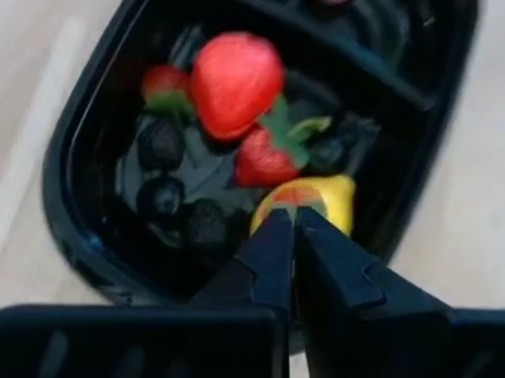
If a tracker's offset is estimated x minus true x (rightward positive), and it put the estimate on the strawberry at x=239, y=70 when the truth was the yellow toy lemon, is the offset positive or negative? negative
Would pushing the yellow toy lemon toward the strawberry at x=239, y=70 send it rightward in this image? no
